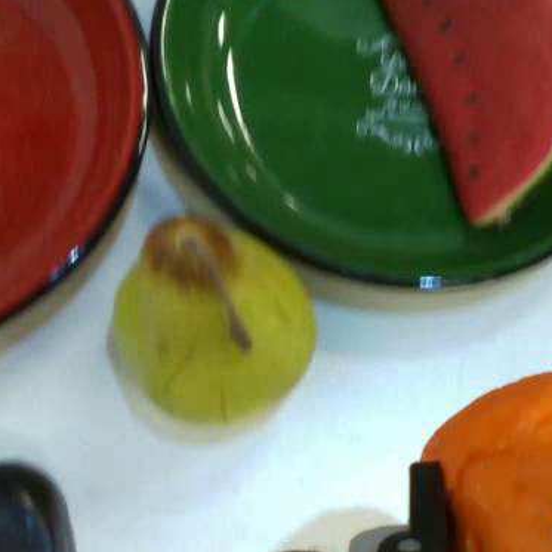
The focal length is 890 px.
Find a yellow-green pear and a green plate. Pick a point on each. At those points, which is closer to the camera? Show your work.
Yellow-green pear: pixel (212, 321), depth ≈ 30.7 cm
Green plate: pixel (295, 113), depth ≈ 41.2 cm
Depths: 30.7 < 41.2
Closer to the camera: yellow-green pear
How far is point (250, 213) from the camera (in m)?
0.371
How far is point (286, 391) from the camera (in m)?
0.342
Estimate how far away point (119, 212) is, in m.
0.361
